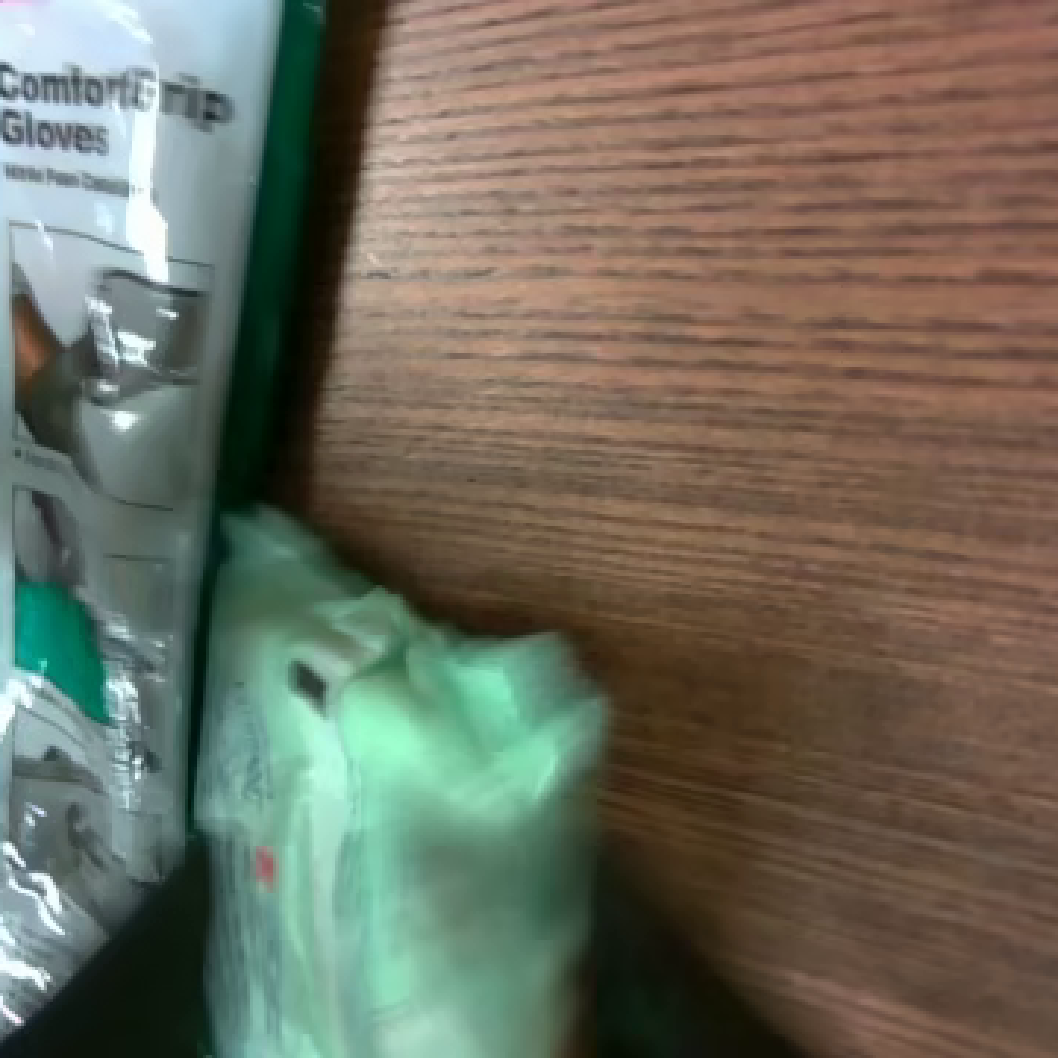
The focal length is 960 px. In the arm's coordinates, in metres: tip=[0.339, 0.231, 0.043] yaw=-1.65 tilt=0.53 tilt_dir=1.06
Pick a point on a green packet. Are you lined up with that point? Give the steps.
Green packet: at (404, 736)
Going straight down, the gripper lands at: (503, 765)
Offset right in the picture ≈ -0.013 m
Offset up in the picture ≈ 0.002 m
Picture right, in the arm's axes = (cos(yaw), sin(yaw)) = (cos(-1.65), sin(-1.65)) = (-0.079, -0.997)
Picture up, in the arm's axes = (-sin(yaw), cos(yaw)) = (0.997, -0.079)
Move = offset right · picture right + offset up · picture up = -0.013 · (-0.079, -0.997) + 0.002 · (0.997, -0.079) = (0.003, 0.013) m
Target = tip + move = (0.339, 0.231) + (0.003, 0.013) = (0.342, 0.244) m
Distance to move = √(0.003² + 0.013²) = 0.013 m
Lined up (within 0.02 m)? 0.013 < 0.02, so yes
